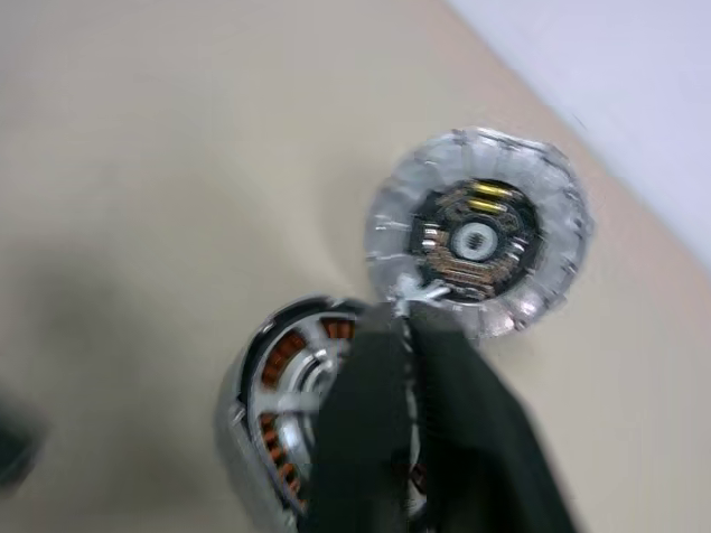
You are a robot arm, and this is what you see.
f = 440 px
[INFO] measured depth of the surface at (244, 407): 142 mm
[INFO] farther item, the surface at (424, 251) vs the surface at (493, 371): the surface at (424, 251)
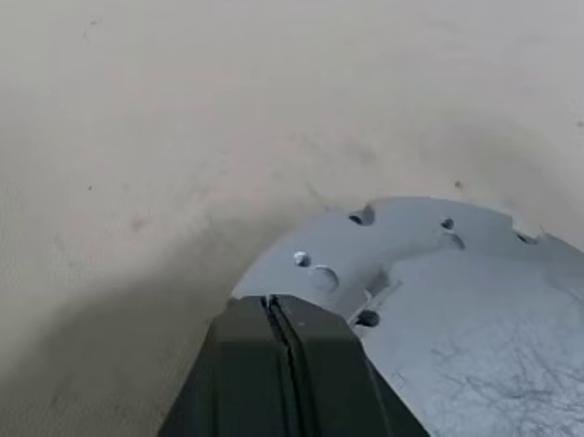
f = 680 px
[INFO] measured depth of the surface at (128, 357): 117 mm
[INFO] farther item, the surface at (249, 162) vs the surface at (550, 189): the surface at (550, 189)
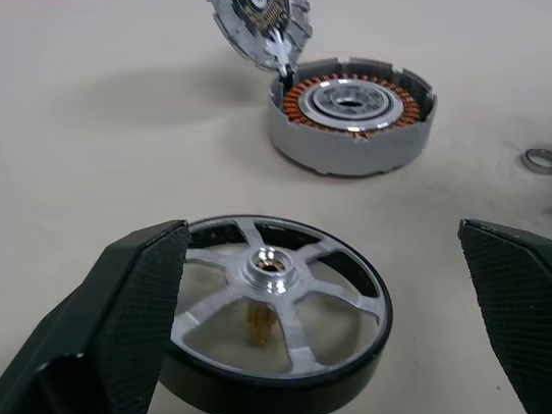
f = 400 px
[INFO] measured depth of the surface at (299, 350): 111 mm
[INFO] farther item, the surface at (262, 351) vs the surface at (261, 64): the surface at (261, 64)
